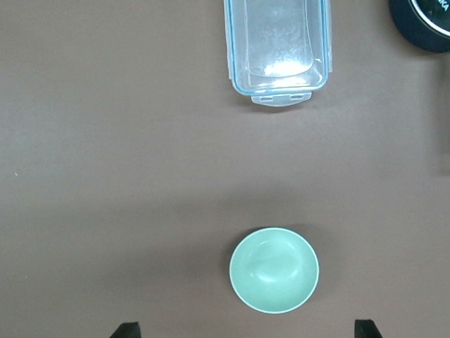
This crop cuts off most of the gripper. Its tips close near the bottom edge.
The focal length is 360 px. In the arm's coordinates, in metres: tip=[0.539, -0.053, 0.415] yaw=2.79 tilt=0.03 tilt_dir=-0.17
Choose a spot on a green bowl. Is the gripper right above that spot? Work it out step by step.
Green bowl: pixel (274, 266)
Going straight down, the gripper lands at: (270, 200)
Gap right in the image ~ 0.005 m
Gap up in the image ~ -0.108 m
Image right, in the arm's axes = (cos(yaw), sin(yaw)) = (cos(2.79), sin(2.79)) = (-0.939, 0.344)
Image up, in the arm's axes = (-sin(yaw), cos(yaw)) = (-0.344, -0.939)
Move = gap right * image right + gap up * image up = 0.005 * (-0.939, 0.344) + (-0.108) * (-0.344, -0.939) = (0.032, 0.103) m
New position = tip + move = (0.539, -0.053) + (0.032, 0.103) = (0.571, 0.050) m
Length of the move = sqrt(0.032**2 + 0.103**2) = 0.108 m
Lined up (within 0.02 m)? 0.108 >= 0.02, so no
